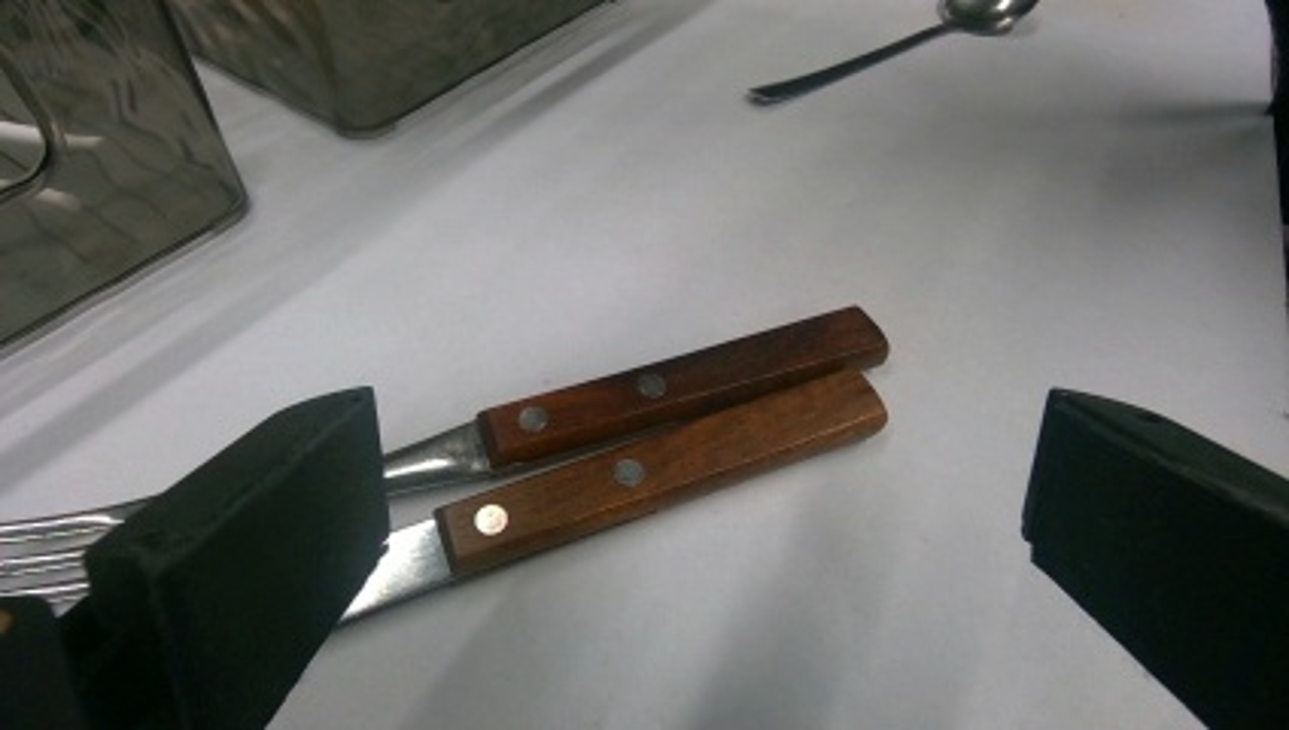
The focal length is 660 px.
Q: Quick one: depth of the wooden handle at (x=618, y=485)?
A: 13.1 cm
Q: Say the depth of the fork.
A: 13.6 cm
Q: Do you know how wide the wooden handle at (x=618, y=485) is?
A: 1.4 cm
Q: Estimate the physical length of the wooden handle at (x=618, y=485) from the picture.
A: 9.9 cm
